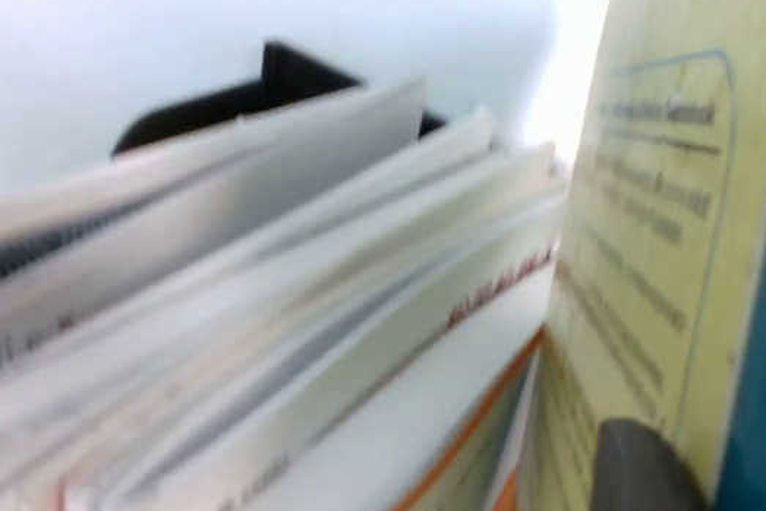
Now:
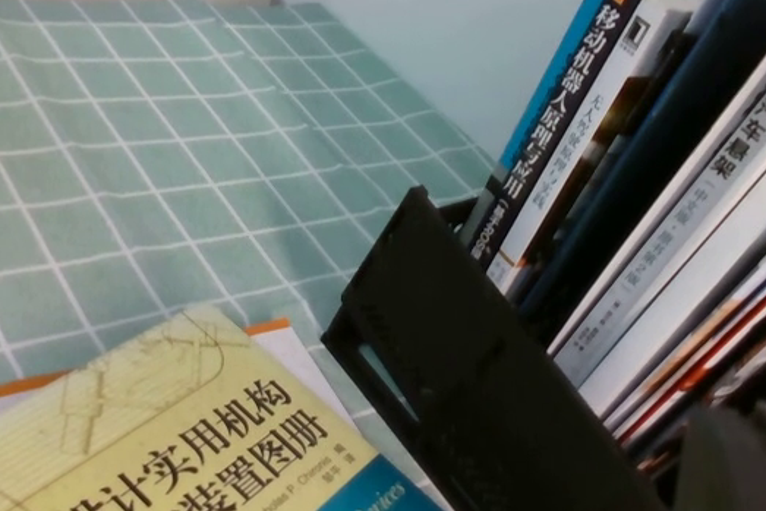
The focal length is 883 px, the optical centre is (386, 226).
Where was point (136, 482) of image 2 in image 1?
out of view
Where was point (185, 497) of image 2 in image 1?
out of view
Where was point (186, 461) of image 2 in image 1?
out of view
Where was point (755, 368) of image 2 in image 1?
out of view
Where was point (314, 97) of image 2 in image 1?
out of view
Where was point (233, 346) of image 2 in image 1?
out of view
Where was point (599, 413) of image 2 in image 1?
out of view
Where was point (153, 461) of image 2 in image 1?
out of view
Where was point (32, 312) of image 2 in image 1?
out of view
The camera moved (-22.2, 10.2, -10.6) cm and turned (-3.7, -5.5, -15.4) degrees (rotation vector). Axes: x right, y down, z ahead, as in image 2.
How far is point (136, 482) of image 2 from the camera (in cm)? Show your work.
Same point in image 1: out of view, so can't triangulate
Depth ~ 34.4 cm
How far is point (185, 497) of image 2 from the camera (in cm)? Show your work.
Same point in image 1: out of view, so can't triangulate
Depth ~ 34.6 cm
